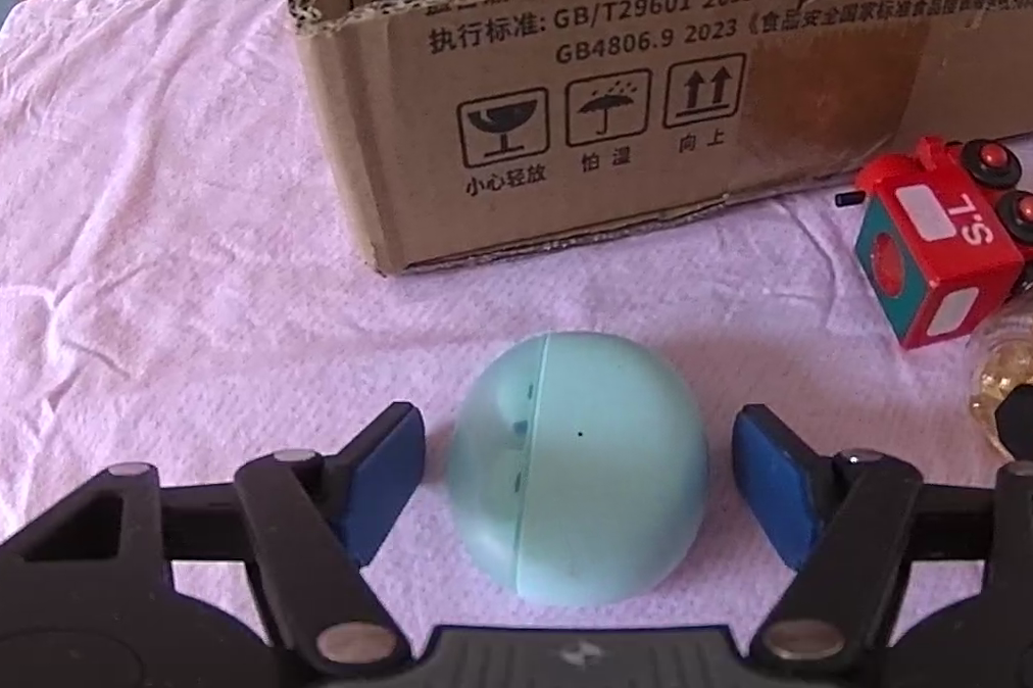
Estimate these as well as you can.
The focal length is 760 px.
The width of the pale blue egg-shaped capsule at (580,483) is 4.7 cm.
The distance between the lens and the open cardboard box at (692,126) is 18.2 cm.
The direct distance between the pink cloth at (131,207) and the pale blue egg-shaped capsule at (580,483) works out to 17.1 cm.
Checking the pink cloth at (131,207) against the pale blue egg-shaped capsule at (580,483), the one with less depth is the pale blue egg-shaped capsule.
